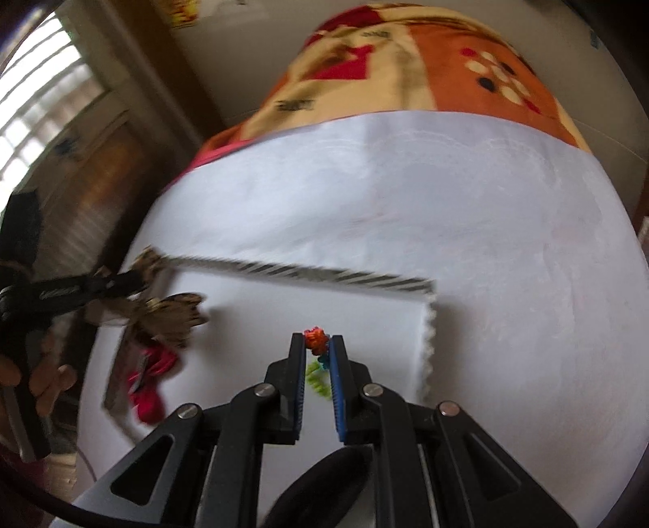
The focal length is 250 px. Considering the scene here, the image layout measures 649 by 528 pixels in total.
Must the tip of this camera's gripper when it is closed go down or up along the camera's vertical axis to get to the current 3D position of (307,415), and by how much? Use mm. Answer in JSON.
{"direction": "down", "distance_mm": 72}

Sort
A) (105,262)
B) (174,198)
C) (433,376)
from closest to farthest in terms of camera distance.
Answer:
(433,376) < (174,198) < (105,262)

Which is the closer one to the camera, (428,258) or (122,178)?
(428,258)

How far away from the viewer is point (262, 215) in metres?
0.272

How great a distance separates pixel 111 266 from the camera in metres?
0.424

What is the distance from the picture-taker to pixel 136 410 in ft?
0.666

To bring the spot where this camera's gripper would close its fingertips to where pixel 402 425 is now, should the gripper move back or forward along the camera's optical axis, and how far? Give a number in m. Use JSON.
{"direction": "back", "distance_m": 0.070}

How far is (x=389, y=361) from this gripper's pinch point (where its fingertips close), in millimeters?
81

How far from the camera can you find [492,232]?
0.186 metres

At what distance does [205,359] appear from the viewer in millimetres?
227

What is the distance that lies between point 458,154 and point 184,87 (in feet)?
2.212

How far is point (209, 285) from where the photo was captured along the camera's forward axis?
27.1cm

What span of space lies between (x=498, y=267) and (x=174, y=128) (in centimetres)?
74.5

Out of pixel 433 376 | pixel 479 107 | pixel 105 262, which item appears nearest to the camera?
pixel 433 376

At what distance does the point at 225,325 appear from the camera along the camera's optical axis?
0.783 ft

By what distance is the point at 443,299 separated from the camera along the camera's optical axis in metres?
0.189

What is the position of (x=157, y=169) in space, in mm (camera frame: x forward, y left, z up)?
(497, 397, 276)

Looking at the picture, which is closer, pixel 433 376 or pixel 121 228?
pixel 433 376

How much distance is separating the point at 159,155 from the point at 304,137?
1.537ft

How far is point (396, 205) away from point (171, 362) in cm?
28.4

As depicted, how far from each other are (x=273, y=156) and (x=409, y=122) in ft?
0.541

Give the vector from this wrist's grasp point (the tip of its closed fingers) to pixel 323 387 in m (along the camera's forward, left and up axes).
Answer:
(0.052, -0.007, -0.049)

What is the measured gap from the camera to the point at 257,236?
0.270 m

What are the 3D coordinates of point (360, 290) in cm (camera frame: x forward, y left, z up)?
(20.3, -3.9, -1.0)

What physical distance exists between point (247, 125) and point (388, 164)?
0.707 ft

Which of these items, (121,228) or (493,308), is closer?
(493,308)

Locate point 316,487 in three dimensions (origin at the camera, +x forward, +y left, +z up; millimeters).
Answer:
(115, -2, -131)
